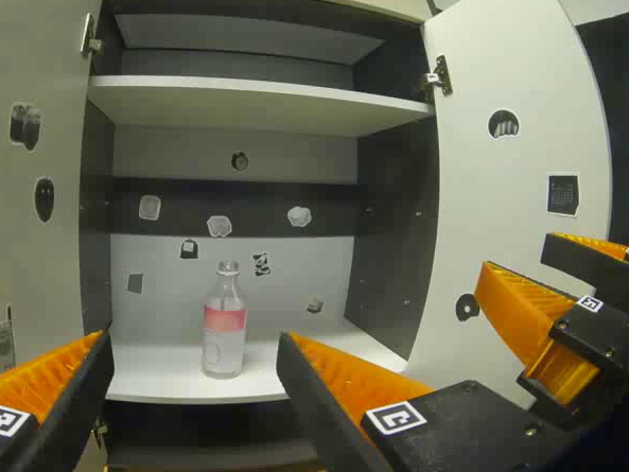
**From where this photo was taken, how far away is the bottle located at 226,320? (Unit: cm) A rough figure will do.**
44

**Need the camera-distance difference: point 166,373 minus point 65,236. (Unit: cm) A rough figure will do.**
18

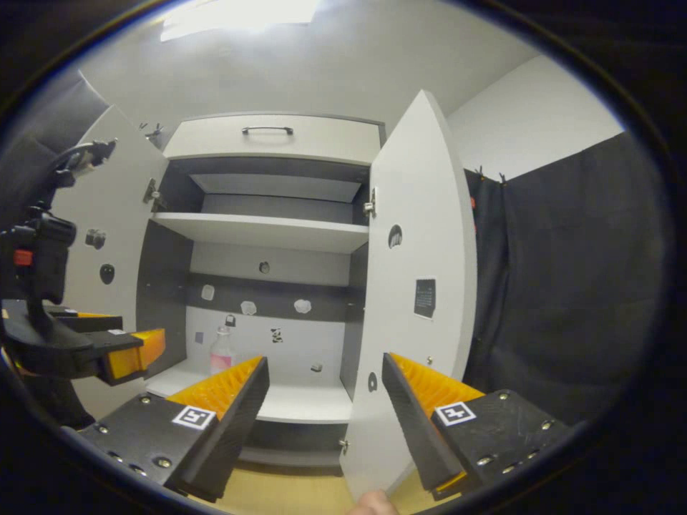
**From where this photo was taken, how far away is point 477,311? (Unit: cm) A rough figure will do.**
90

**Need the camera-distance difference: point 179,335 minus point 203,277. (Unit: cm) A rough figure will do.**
-10

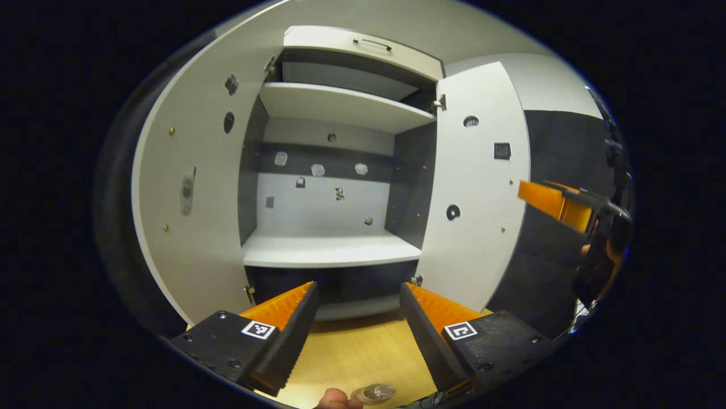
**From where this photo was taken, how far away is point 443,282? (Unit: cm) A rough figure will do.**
37

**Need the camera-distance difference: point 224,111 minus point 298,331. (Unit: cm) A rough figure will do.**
8

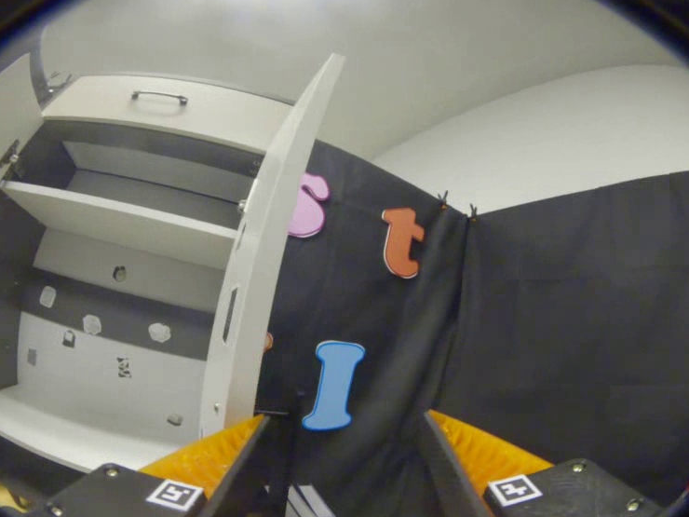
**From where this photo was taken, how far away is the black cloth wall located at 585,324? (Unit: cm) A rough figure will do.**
61

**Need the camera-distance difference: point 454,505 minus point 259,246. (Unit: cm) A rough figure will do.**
-10

